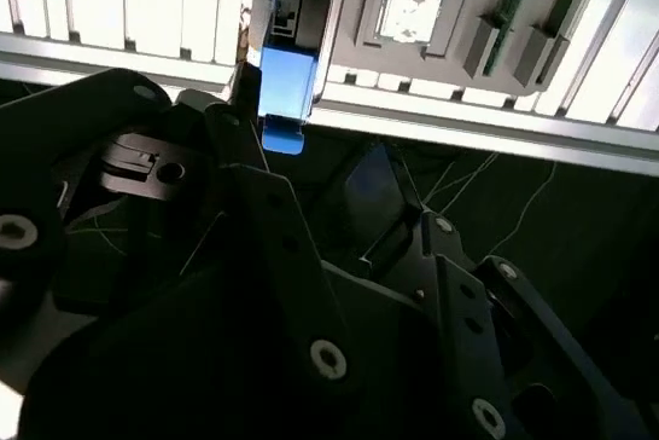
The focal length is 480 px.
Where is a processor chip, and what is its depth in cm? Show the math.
Pixel: (409, 6)
Endpoints: (383, 7), (435, 20)
Size in pixels = √((435 − 383)² + (20 − 7)²) = 54 px
Real size ≈ 3.5 cm
Depth = focal length × real size ÷ size in pixels = 480 × 3.5 ÷ 54 = 31.1 cm
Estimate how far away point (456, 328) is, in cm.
8.2
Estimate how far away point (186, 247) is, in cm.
9.8
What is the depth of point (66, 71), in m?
0.351
